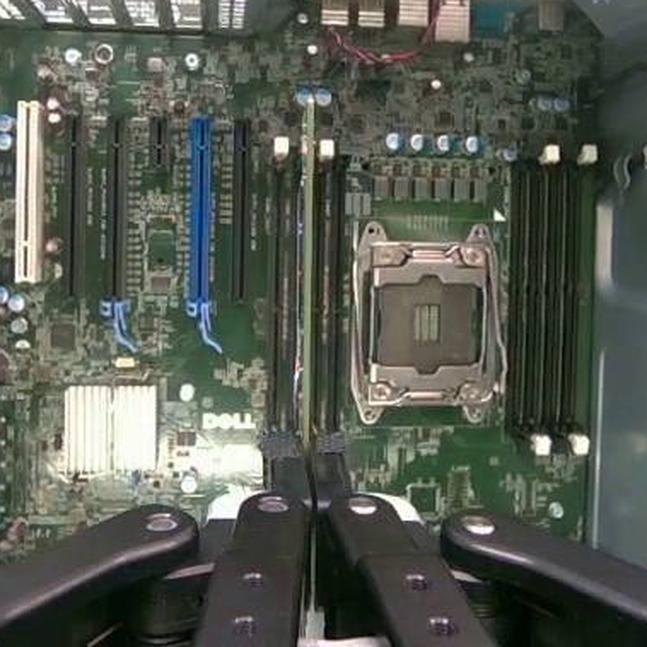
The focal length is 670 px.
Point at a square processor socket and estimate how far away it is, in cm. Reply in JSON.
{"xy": [425, 314], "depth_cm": 34.4}
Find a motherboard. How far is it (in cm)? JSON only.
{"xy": [236, 238], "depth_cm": 33.5}
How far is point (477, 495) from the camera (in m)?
0.35
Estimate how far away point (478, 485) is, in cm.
35.1
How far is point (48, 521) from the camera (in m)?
0.33
